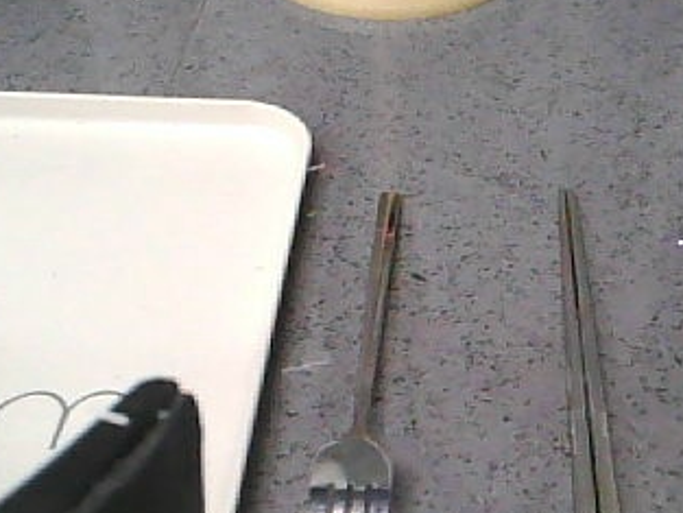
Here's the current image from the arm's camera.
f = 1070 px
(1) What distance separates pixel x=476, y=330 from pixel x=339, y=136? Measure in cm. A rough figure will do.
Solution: Around 13 cm.
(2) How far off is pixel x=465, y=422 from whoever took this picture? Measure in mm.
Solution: Its depth is about 352 mm.
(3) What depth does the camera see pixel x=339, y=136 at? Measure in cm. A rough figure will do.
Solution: About 48 cm from the camera.
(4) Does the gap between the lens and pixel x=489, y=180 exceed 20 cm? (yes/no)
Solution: yes
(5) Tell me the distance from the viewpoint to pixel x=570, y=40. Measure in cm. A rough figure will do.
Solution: I'd estimate 54 cm.
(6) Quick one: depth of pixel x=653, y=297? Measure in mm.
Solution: It's about 392 mm away.
